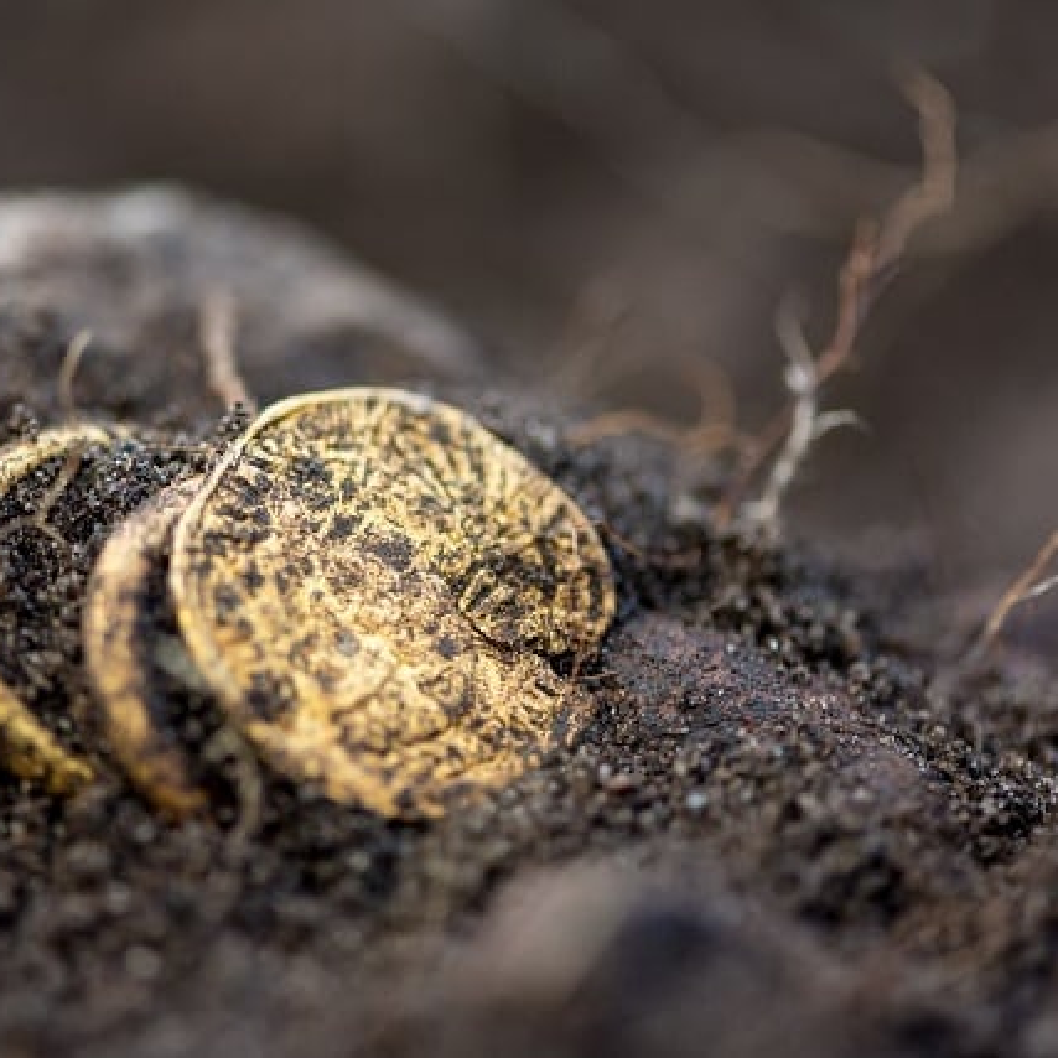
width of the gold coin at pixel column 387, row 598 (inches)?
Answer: 0.7 inches.
